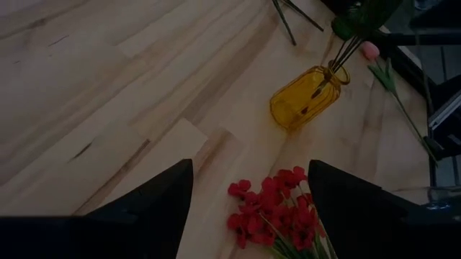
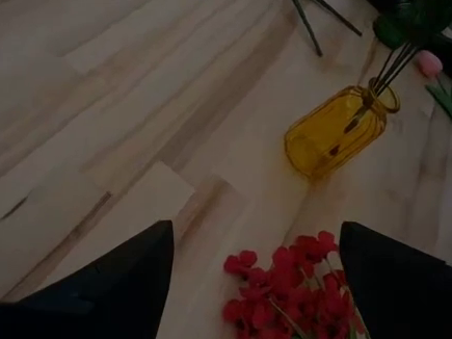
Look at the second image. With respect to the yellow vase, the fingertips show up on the left side of the frame.
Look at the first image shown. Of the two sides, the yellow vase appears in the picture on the right.
